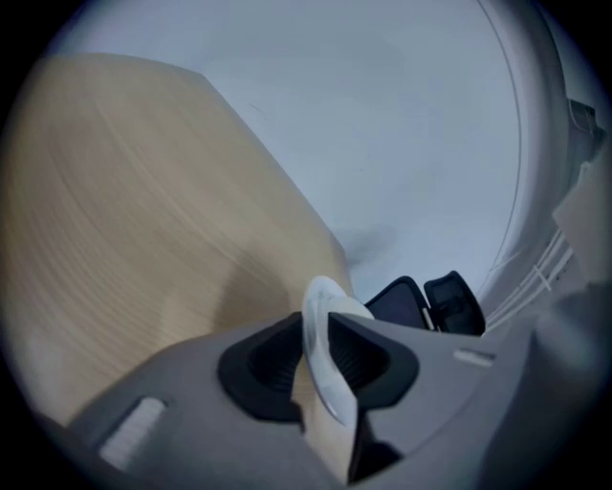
distance from camera to the spot at <316, 121>?

0.394 m

Tell me if the spot at <377, 192> is nearer to the camera than 1.1 m. Reply YES or NO.

YES

Depth reading at the spot at <316, 159>?

0.476 m

Please compare the spot at <377, 177> and the spot at <379, 278> and say which is nearer to the camera.

the spot at <377, 177>

what is distance between the spot at <316, 159> and the spot at <377, 192>

0.286 m

What's the range from the camera to the spot at <297, 109>?

0.368 m

